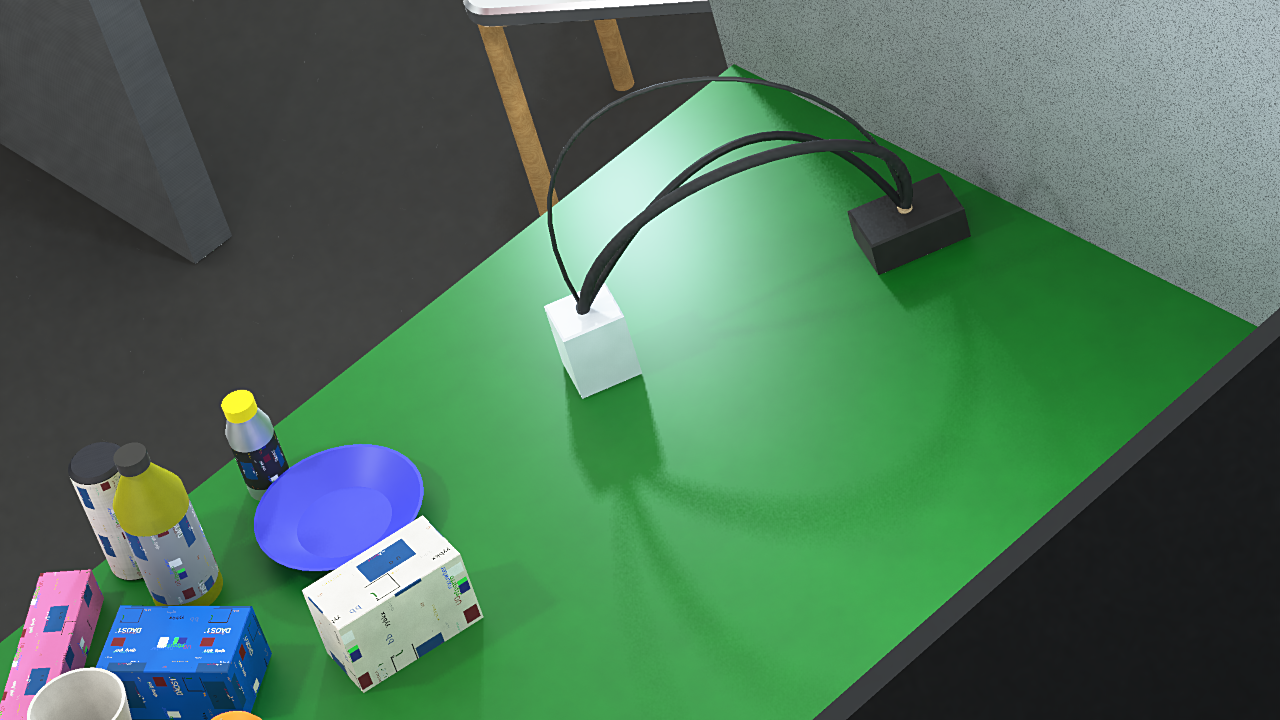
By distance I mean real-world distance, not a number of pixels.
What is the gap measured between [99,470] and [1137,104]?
97.5 cm

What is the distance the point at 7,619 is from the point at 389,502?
59.43 inches

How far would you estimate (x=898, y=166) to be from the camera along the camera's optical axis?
3.922 meters

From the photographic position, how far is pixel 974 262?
3977 millimetres

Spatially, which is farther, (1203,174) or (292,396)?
(292,396)

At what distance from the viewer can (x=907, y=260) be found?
13.100 ft

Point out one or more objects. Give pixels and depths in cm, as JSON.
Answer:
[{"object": "box", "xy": [393, 603], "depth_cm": 371.8}]

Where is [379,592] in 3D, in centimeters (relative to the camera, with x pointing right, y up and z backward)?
(-22.5, -20.1, -371.9)

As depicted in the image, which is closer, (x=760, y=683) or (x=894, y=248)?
(x=760, y=683)

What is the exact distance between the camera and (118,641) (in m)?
3.777

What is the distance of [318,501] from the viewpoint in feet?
12.924

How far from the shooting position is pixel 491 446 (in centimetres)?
394.6

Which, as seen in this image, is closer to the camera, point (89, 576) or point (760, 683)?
point (760, 683)

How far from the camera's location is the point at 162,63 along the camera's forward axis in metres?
5.546

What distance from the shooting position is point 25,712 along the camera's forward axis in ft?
12.384

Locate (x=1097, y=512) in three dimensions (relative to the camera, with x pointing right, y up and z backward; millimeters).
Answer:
(332, -111, -3121)

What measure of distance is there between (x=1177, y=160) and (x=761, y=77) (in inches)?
23.96

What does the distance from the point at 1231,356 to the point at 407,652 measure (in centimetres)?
89.6
